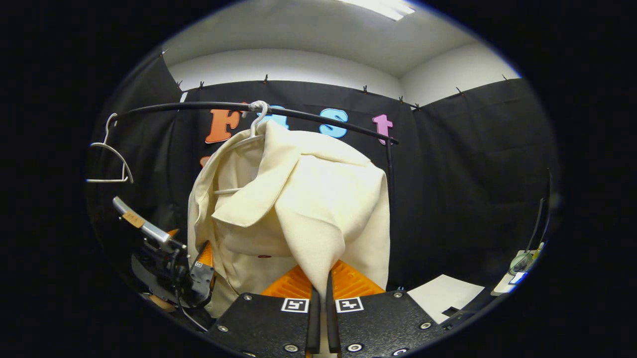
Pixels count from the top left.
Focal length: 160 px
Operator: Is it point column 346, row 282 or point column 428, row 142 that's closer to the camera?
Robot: point column 346, row 282
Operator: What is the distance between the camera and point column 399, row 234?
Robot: 107.6 centimetres
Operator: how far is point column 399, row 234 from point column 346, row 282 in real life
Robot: 122.2 centimetres
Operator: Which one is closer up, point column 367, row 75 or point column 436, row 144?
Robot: point column 436, row 144
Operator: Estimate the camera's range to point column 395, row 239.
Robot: 106.5 centimetres
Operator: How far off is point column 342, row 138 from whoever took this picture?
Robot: 103.2 centimetres
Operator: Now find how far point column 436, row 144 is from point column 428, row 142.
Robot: 8.2 centimetres
